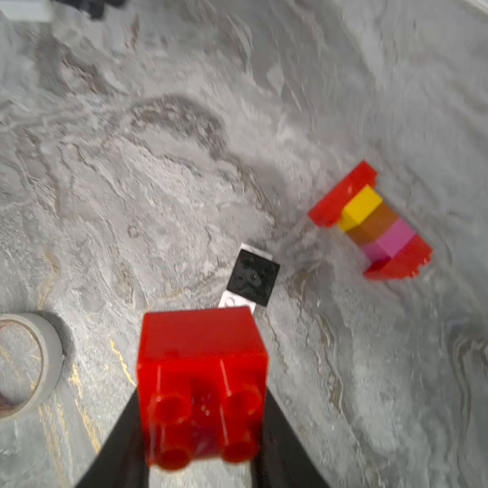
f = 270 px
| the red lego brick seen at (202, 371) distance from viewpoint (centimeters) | 6.9 |
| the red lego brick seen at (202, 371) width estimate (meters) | 0.033 |
